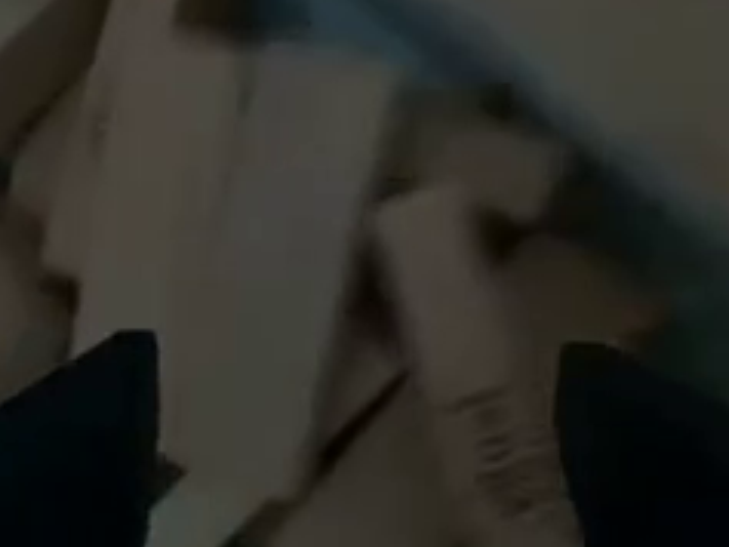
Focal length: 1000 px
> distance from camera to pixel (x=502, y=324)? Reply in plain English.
From where the picture was taken, pixel (x=502, y=324) is about 0.157 metres away.
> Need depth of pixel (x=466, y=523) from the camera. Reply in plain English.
The camera depth at pixel (x=466, y=523) is 0.153 metres.
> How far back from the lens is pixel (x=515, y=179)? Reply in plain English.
In camera coordinates, pixel (x=515, y=179) has a depth of 0.173 metres.
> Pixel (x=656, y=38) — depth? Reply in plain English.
The camera's distance to pixel (x=656, y=38) comes out to 0.209 metres.
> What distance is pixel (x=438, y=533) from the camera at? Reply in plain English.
From the lens, pixel (x=438, y=533) is about 0.172 metres away.
